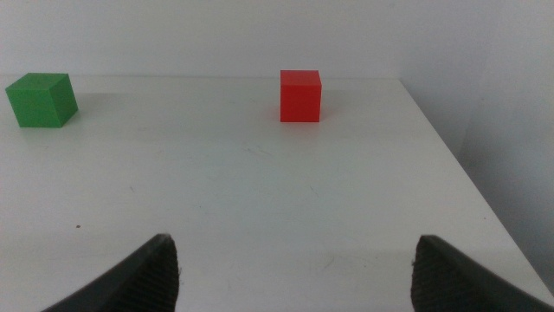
[request] how wide is the red cube at (x=301, y=95), more than 9 cm? (Y/N)
[reply] N
[request] How distant is the green cube at (x=41, y=99) from the red cube at (x=301, y=95) (cm)?
[reply] 30.7
